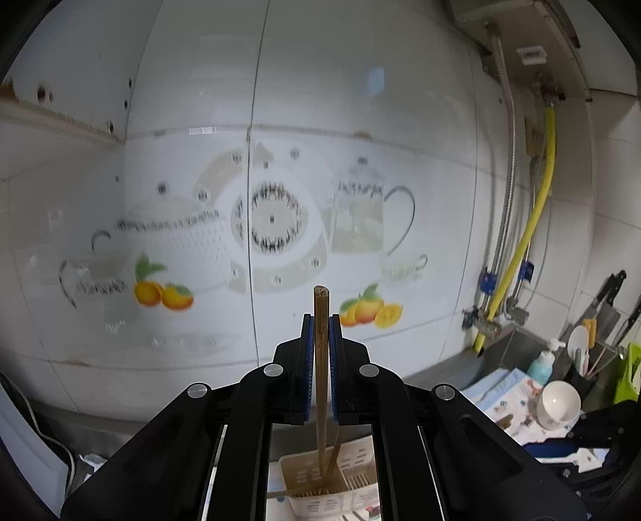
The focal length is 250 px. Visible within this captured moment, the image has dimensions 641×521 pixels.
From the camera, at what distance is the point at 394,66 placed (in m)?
0.22

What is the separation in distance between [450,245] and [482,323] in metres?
0.17

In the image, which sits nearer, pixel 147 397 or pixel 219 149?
pixel 219 149

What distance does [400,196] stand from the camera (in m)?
0.27

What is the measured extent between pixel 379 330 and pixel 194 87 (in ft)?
1.17

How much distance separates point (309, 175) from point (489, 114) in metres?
0.35

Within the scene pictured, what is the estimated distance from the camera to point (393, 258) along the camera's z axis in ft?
0.97

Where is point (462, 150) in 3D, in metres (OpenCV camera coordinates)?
(0.205, -0.158, 0.294)

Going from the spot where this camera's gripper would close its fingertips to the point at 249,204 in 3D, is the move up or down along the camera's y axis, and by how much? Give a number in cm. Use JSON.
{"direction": "up", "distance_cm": 8.5}

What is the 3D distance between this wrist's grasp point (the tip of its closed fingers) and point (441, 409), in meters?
0.08

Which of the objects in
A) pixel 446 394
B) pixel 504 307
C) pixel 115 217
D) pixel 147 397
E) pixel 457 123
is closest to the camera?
pixel 446 394

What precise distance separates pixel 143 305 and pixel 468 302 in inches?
19.40

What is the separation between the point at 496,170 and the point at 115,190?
534 millimetres

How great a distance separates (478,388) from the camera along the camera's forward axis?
0.45 metres

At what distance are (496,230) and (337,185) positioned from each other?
0.34 meters

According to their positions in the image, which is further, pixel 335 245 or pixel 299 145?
pixel 335 245

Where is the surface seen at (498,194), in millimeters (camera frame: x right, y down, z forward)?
(317, -117, 352)

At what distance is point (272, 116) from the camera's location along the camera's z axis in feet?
0.65

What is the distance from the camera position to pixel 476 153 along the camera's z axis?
30.6 cm

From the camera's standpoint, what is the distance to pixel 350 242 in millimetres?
267

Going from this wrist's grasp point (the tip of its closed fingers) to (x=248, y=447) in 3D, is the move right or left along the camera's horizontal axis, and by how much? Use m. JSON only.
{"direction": "left", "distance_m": 0.018}

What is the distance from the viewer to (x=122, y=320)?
0.19m

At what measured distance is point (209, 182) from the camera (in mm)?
197

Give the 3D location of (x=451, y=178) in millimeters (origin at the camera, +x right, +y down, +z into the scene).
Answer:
(178, -112, 298)

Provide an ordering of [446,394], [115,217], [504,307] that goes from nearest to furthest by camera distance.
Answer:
[446,394], [115,217], [504,307]

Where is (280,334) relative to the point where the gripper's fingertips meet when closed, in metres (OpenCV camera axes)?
(-0.048, 0.050, 0.137)

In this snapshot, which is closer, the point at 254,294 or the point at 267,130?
the point at 267,130
